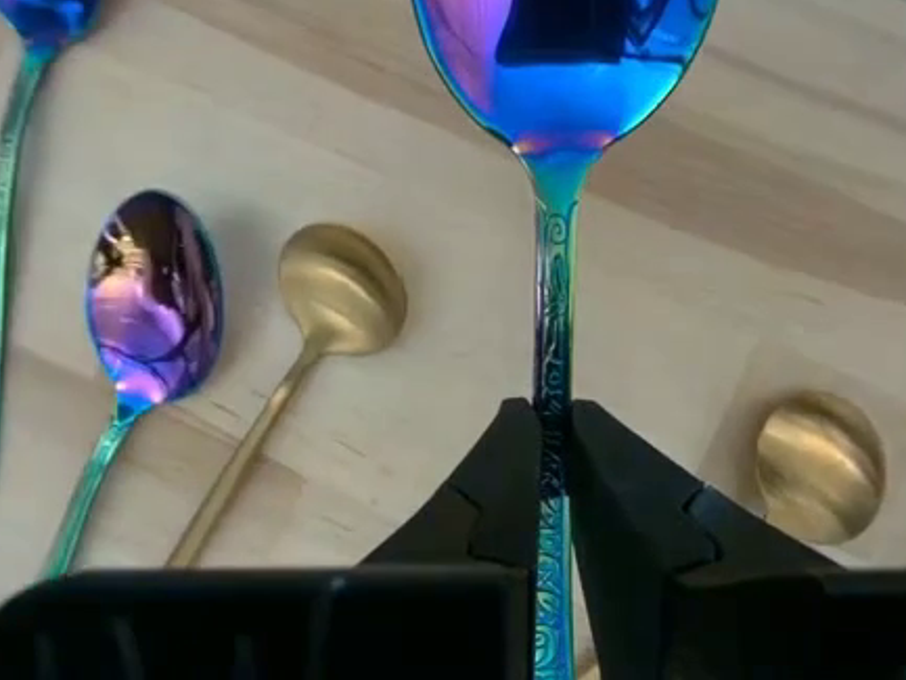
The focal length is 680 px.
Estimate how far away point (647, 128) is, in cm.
19.1
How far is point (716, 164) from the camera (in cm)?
19.0
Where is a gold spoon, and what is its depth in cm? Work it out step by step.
Location: (821, 448)
Edge pixels: (756, 467), (884, 467)
Size in the image = 884 - 756 = 128 px
Actual size ≈ 3.4 cm
Distance = focal length * actual size / size in the image = 680 * 3.4 / 128 = 18.1 cm
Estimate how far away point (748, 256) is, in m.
0.190
